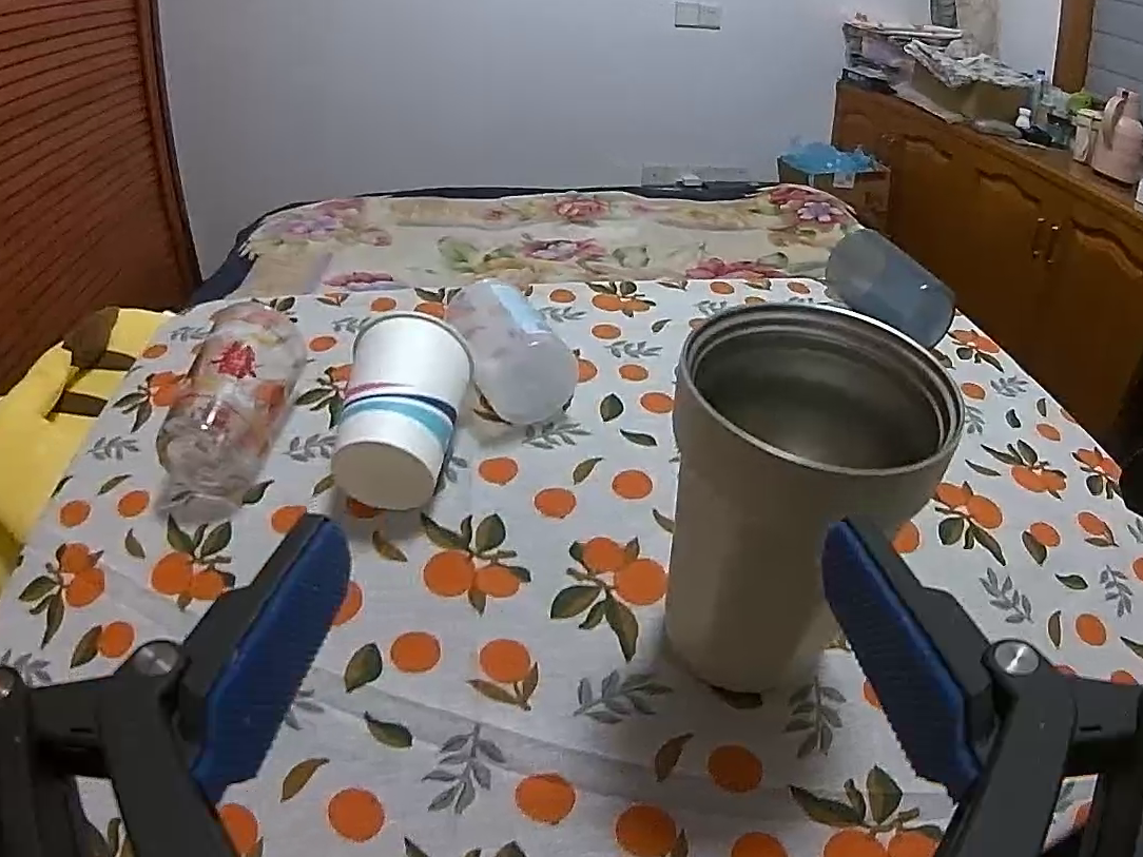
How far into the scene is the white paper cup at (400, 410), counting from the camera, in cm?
29.1 cm
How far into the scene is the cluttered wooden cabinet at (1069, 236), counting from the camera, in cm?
123.8 cm
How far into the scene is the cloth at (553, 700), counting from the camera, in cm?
22.3 cm
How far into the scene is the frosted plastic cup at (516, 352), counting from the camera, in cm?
34.9 cm
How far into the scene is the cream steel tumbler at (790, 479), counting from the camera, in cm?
15.4 cm
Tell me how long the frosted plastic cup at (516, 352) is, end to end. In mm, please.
96 mm
